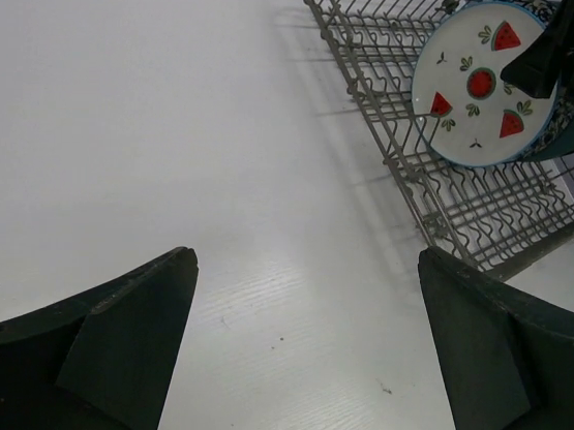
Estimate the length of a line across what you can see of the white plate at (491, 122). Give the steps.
Real size ≈ 19.7 cm
Edge pixels: (468, 7), (496, 162)
Apparent size = √((496 − 468)² + (162 − 7)²) = 158 px
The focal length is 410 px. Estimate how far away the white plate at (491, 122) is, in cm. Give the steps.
Distance = focal length × real size / apparent size = 410 × 19.7 / 158 = 51.1 cm
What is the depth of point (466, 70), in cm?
52.9
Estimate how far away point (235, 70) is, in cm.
47.5
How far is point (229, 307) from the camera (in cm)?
36.6
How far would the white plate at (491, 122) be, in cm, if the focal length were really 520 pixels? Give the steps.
Distance = focal length × real size / apparent size = 520 × 19.7 / 158 = 64.8 cm
